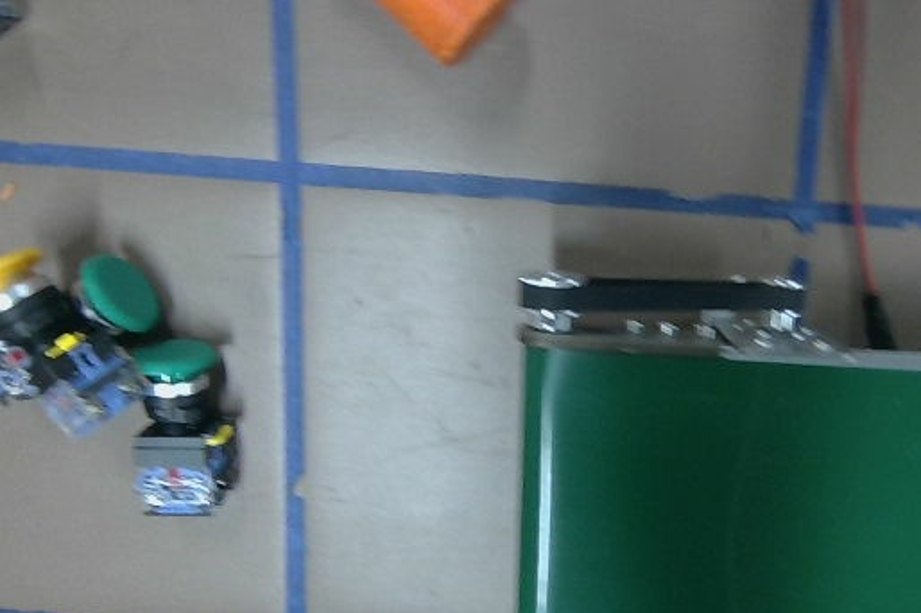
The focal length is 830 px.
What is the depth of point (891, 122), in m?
0.35
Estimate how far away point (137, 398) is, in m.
0.36
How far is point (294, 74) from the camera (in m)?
0.35
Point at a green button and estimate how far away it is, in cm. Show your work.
Position in the image: (120, 294)
Edge pixels: (99, 314), (142, 271)
Size in pixels = sqrt((142 - 99)^2 + (314 - 271)^2) = 61 px
Physical size: about 2.7 cm
Distance = focal length * physical size / size in pixels = 830 * 2.7 / 61 = 36.7 cm
